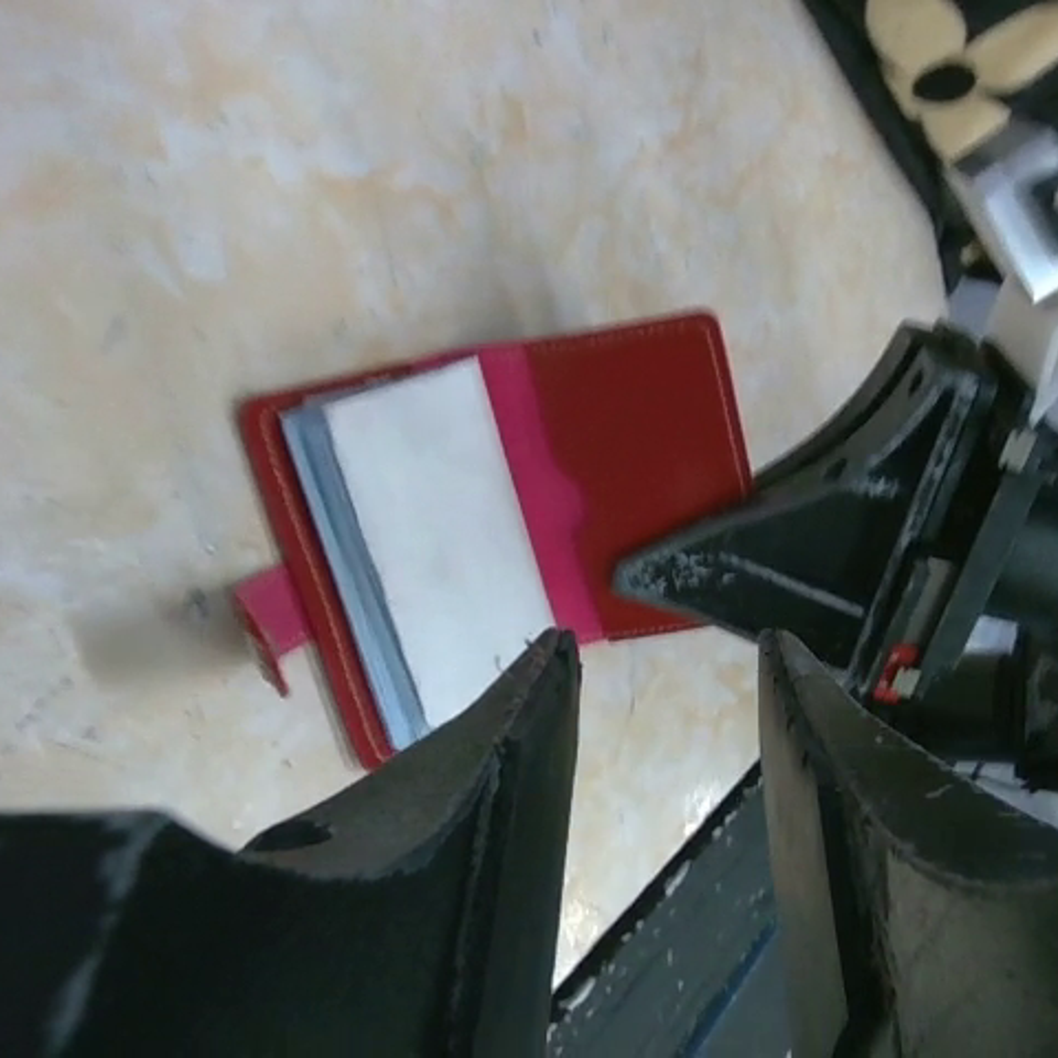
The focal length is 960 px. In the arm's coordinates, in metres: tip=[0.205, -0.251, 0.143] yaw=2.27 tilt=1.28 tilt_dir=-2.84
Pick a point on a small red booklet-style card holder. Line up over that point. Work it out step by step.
Small red booklet-style card holder: at (607, 397)
Spot straight below the gripper: (227, 680)
Error right in the picture ≈ 0.079 m
Error up in the picture ≈ 0.083 m
Picture right, in the arm's axes = (cos(yaw), sin(yaw)) = (cos(2.27), sin(2.27)) = (-0.644, 0.765)
Picture up, in the arm's axes = (-sin(yaw), cos(yaw)) = (-0.765, -0.644)
Move = error right * picture right + error up * picture up = 0.079 * (-0.644, 0.765) + 0.083 * (-0.765, -0.644) = (-0.114, 0.007) m
Goal = tip + move = (0.205, -0.251) + (-0.114, 0.007) = (0.091, -0.244) m
Distance to move = sqrt((-0.114)^2 + 0.007^2) = 0.114 m
Lined up to begin with (within 0.02 m)? 0.114 >= 0.02, so no
